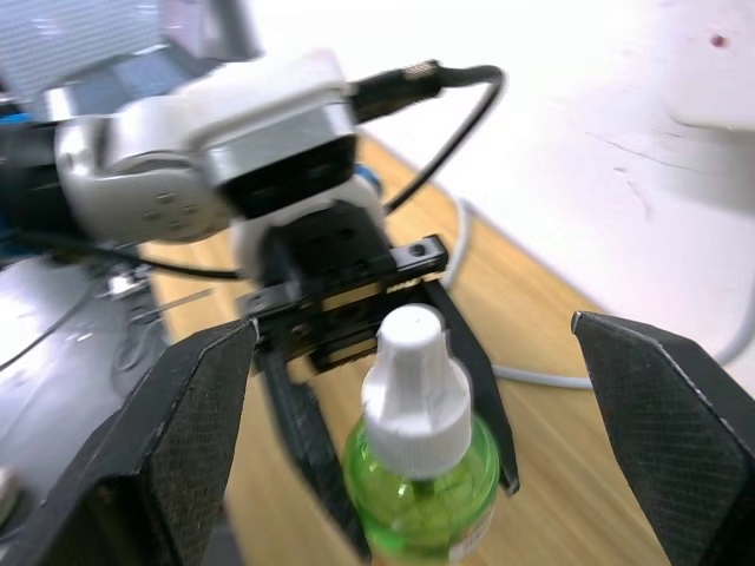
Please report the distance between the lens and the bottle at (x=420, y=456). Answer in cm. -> Close to 10.9 cm.
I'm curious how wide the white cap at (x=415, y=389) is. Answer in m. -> 0.026 m, roughly.
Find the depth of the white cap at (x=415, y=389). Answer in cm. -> The depth is 10.3 cm.
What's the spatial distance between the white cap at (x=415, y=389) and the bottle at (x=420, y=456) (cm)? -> Just about 1.9 cm.
